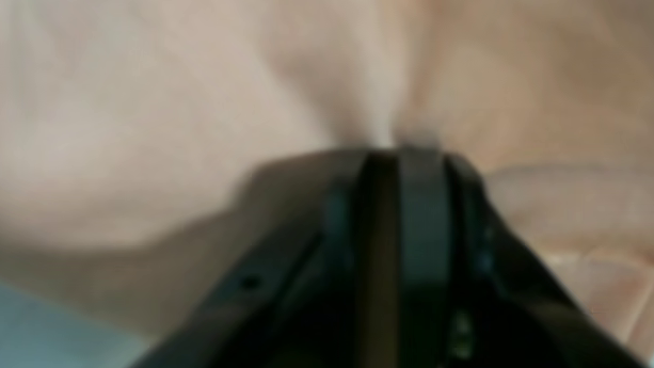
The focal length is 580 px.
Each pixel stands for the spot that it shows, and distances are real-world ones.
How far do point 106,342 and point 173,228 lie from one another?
0.024 metres

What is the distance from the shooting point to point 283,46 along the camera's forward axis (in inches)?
4.36

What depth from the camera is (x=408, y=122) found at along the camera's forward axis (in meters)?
0.115

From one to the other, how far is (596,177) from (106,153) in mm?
95

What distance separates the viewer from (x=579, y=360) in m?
0.064

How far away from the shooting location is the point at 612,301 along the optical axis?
118 mm

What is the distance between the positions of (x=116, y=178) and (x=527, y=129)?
79 millimetres

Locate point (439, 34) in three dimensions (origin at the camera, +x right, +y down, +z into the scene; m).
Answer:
(0.022, -0.029, 0.114)

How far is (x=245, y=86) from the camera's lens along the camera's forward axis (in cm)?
11.1

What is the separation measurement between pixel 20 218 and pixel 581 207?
105 mm

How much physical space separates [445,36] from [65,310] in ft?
0.285

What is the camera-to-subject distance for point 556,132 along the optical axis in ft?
0.381

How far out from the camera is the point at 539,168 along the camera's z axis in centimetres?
11.6

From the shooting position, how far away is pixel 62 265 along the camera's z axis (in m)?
0.107

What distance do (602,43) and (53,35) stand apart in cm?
10.3

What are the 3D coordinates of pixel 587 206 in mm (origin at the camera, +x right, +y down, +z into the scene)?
(55, 5, 116)

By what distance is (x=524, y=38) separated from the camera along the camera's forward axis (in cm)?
11.5

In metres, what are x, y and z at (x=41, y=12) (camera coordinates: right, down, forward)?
(-0.046, -0.028, 0.104)
